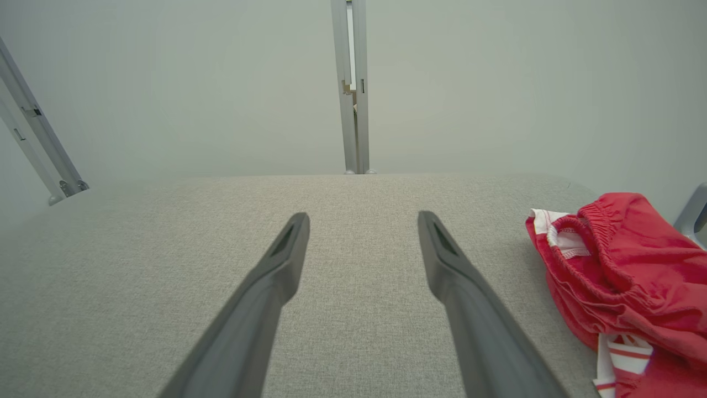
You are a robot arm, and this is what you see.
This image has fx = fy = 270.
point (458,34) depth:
63 centimeters.
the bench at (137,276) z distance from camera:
32 centimeters.
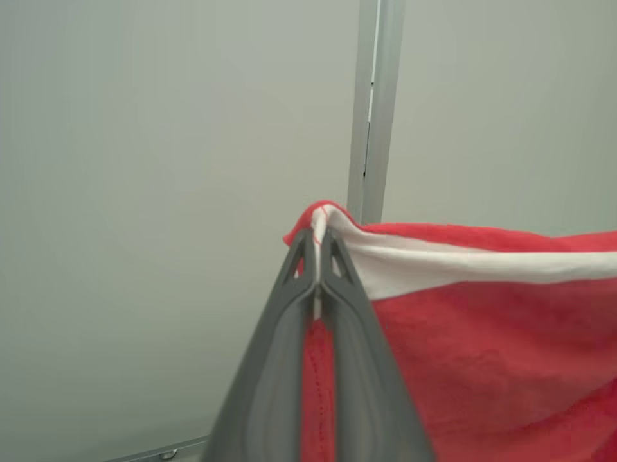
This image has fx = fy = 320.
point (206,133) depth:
46 centimeters.
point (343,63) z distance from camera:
48 centimeters.
